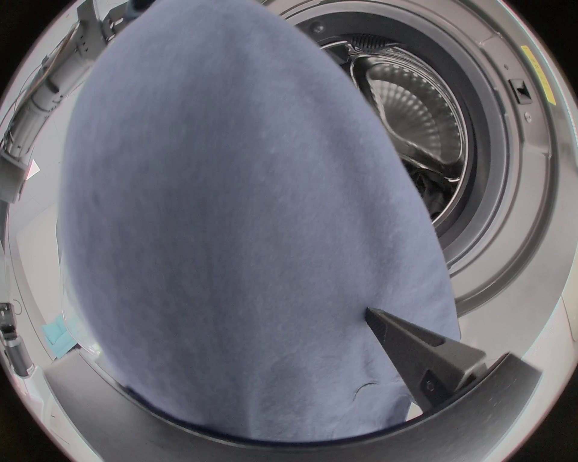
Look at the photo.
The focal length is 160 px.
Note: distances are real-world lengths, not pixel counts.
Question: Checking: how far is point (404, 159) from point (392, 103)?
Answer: Approximately 137 millimetres.

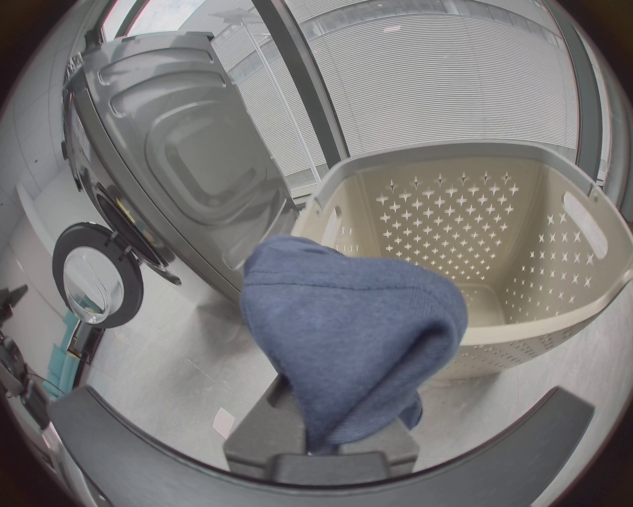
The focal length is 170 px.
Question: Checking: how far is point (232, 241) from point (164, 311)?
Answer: Approximately 1026 millimetres.

